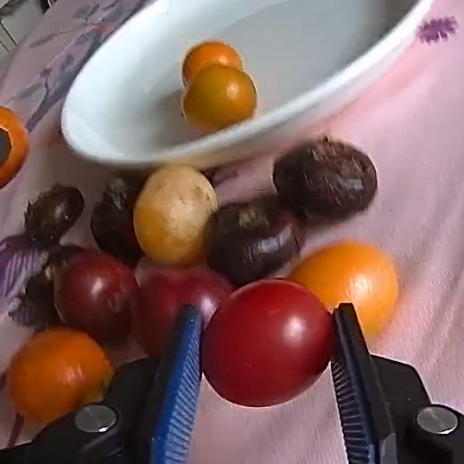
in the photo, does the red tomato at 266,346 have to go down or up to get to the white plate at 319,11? up
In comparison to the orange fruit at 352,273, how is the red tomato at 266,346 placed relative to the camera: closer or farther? closer
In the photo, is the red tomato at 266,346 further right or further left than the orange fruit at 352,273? left
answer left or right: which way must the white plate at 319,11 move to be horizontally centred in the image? left
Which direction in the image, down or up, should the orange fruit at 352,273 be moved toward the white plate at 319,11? up
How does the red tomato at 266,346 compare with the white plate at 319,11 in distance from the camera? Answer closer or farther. closer
